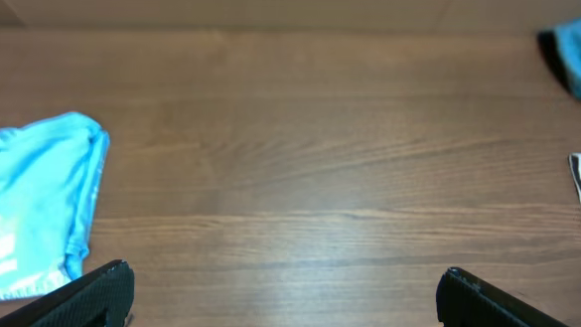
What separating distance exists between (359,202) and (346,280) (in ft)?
0.383

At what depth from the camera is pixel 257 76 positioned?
585 millimetres

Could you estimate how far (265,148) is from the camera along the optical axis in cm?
52.0

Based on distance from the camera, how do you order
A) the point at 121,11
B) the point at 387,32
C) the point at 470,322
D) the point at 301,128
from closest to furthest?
the point at 470,322
the point at 301,128
the point at 121,11
the point at 387,32

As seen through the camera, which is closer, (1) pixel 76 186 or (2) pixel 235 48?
(1) pixel 76 186

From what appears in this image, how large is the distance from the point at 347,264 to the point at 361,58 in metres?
0.389

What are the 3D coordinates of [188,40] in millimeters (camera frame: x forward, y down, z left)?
(611, -234, 194)

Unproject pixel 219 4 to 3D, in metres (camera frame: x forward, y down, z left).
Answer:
(0.584, -0.289, 0.128)

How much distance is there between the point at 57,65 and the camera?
1.855ft

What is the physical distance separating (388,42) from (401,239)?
1.298 feet

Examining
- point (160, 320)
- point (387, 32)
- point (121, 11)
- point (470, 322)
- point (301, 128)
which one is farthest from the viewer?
point (387, 32)

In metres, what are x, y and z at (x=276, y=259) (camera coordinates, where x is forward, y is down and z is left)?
(0.444, 0.133, 0.019)

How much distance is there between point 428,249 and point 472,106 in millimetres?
291

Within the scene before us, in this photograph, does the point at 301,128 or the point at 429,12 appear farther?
the point at 429,12

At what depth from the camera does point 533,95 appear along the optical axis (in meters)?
0.609

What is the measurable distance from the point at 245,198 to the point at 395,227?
226 mm

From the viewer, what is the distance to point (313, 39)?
0.635 metres

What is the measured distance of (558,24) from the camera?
667 millimetres

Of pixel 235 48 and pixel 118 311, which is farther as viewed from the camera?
pixel 235 48

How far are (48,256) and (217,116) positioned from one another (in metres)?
0.302

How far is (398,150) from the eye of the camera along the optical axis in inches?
21.09

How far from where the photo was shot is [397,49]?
63.9 cm

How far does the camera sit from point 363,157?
1.723 ft
